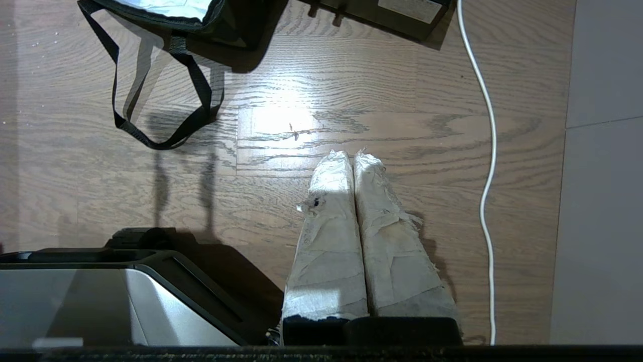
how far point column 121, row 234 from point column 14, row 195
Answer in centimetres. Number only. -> 28.3
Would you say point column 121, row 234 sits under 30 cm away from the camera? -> no
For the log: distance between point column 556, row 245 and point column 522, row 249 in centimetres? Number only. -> 6.6
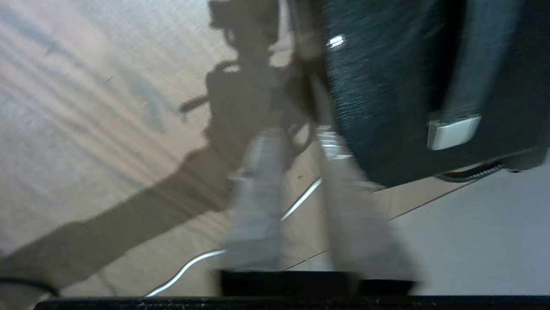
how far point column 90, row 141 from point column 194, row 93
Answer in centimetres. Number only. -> 14.2
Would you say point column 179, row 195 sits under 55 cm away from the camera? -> yes
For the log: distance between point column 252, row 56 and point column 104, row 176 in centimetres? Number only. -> 25.0
